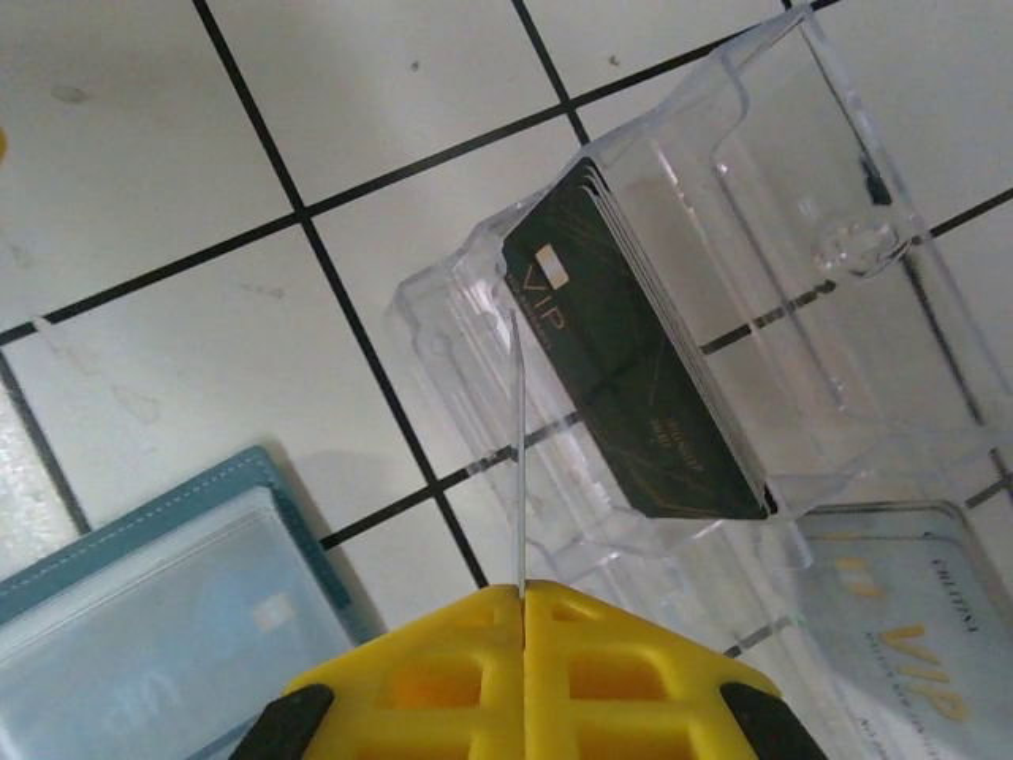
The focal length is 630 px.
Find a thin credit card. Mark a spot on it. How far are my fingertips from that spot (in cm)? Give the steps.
Where the fingertips would meet: pixel (519, 617), depth ≈ 9.3 cm
Thin credit card: pixel (595, 325), depth ≈ 15.9 cm
Forward = object depth - fingertip depth = 15.9 - 9.3 = 6.6 cm
Right of the fingertips ≈ 2.1 cm
Down from the fingertips ≈ -5.0 cm
Straight-line distance = sqrt(forward^2 + right^2 + down^2) = sqrt(6.6^2 + 2.1^2 + (-5.0)^2) = 8.5 cm
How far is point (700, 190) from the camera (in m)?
0.226
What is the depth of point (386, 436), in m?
0.203
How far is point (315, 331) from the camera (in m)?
0.202
